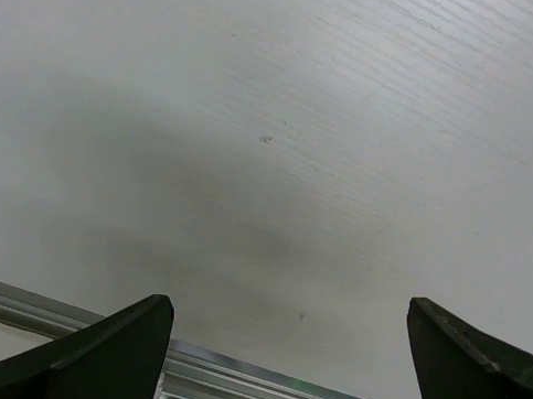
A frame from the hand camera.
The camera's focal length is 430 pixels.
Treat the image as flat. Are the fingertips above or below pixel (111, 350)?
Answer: above
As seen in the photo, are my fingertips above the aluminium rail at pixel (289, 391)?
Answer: yes
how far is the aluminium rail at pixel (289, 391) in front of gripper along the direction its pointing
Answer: about 31 mm
